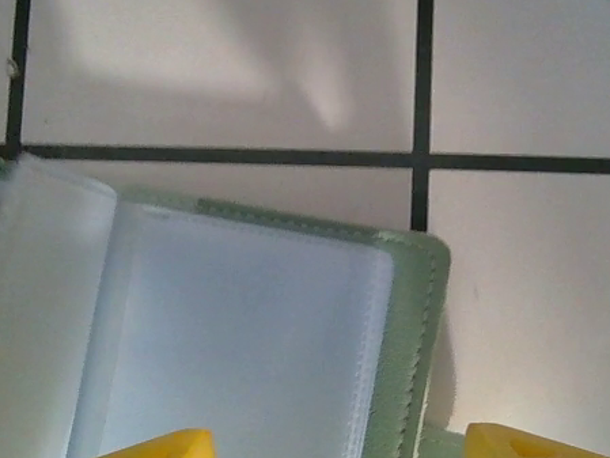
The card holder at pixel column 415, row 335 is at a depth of 0.117 m.
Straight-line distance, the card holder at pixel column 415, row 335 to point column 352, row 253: 0.023 m.
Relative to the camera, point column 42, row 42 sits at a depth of 0.138 m.
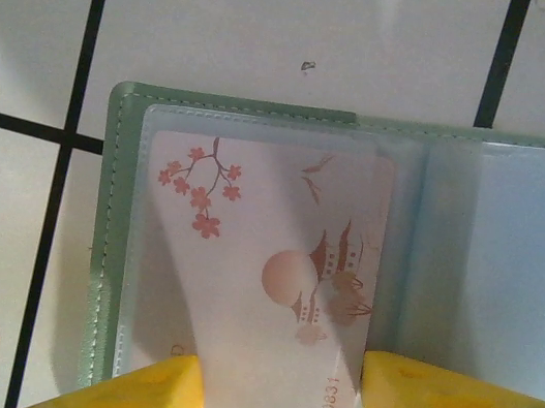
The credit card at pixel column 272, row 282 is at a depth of 0.091 m.
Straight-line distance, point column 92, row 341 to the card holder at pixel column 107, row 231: 0.030 m.
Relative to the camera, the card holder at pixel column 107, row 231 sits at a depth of 0.106 m.
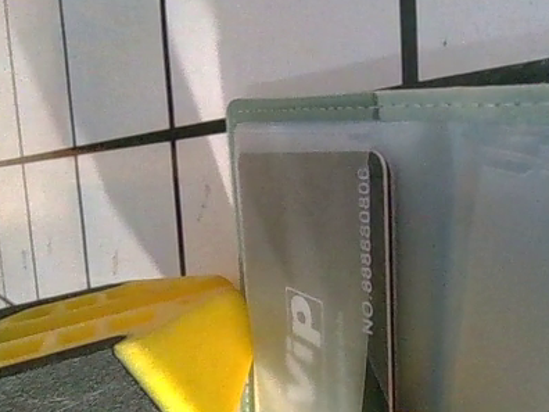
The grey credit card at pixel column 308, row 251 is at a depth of 0.110 m.
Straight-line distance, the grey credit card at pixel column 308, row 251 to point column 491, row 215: 0.040 m.
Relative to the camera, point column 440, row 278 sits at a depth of 0.090 m.
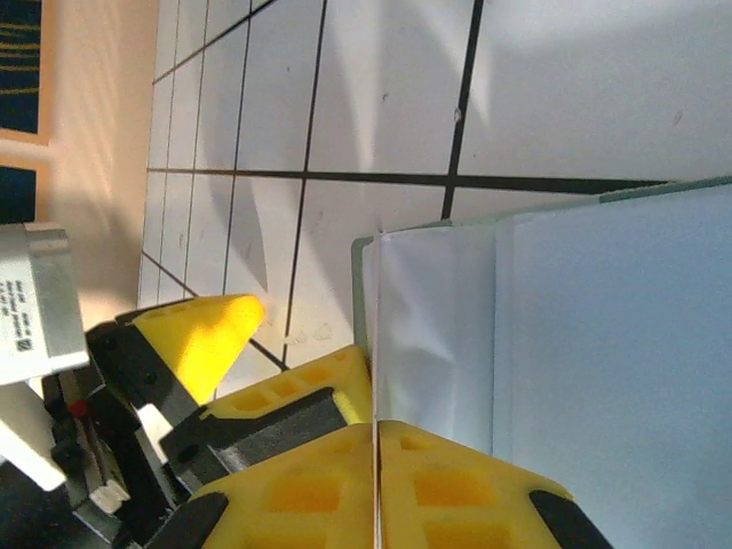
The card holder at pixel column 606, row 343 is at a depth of 0.102 m.
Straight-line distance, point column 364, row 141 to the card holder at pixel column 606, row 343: 0.123 m.
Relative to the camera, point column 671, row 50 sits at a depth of 0.095 m.
